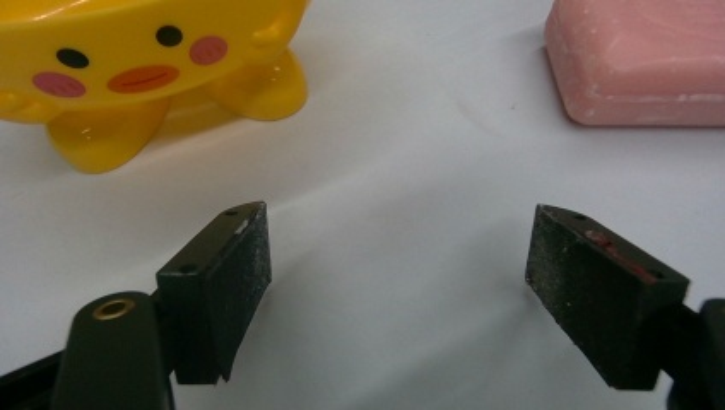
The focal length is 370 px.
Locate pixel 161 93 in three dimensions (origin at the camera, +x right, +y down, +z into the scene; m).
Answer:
(-0.055, -0.031, 0.100)

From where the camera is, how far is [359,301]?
0.341 ft

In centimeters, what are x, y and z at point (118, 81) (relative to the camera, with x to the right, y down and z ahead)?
(-6.0, -3.1, 9.1)

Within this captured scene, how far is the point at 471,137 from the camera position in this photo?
13.2 centimetres

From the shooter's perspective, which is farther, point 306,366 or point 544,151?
point 544,151

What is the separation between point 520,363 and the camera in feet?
0.315

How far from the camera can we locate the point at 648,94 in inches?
4.48

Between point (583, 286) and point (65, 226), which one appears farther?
point (65, 226)

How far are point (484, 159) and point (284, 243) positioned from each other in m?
0.073

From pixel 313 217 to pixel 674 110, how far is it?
0.120 metres

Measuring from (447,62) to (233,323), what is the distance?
0.129m

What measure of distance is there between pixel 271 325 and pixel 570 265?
75 mm

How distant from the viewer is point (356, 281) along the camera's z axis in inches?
4.20

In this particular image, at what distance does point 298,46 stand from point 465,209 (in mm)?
99

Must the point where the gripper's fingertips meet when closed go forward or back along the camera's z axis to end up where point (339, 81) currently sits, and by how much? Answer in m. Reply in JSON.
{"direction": "forward", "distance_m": 0.033}

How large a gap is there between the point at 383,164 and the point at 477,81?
5.5cm

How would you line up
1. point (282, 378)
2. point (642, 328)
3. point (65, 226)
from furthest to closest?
point (65, 226) → point (282, 378) → point (642, 328)

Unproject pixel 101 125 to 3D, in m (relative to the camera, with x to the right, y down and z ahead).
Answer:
(-0.085, -0.026, 0.120)

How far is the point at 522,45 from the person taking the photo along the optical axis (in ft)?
0.513

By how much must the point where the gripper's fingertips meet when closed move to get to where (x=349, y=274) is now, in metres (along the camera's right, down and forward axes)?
(-0.013, 0.013, -0.006)

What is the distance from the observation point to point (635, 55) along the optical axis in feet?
0.368

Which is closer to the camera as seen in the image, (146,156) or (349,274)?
(349,274)

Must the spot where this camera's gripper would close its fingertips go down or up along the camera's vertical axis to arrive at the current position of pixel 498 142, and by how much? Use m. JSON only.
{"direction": "up", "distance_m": 0.030}

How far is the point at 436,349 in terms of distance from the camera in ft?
0.320

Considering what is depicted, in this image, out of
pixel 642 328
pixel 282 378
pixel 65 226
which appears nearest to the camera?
pixel 642 328

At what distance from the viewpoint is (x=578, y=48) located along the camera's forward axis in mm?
120

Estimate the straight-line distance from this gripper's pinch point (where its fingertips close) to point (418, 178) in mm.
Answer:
21
